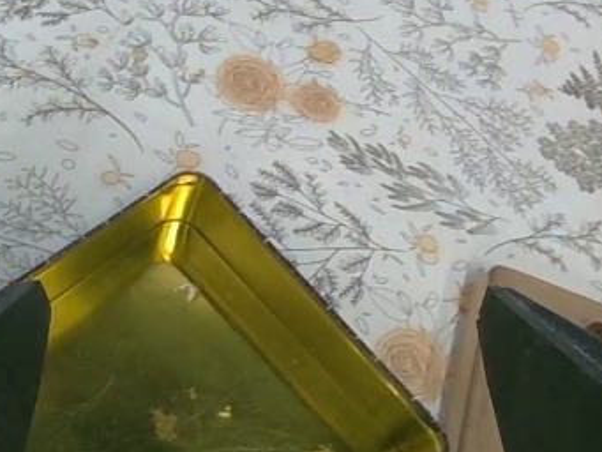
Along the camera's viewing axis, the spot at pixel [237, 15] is 46 cm out.
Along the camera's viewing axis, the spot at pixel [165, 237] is 36 cm out.
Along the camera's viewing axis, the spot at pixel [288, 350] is 36 cm out.
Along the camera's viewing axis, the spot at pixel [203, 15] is 45 cm out.
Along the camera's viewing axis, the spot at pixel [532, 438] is 12 cm out.
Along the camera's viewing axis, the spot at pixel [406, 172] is 44 cm out.
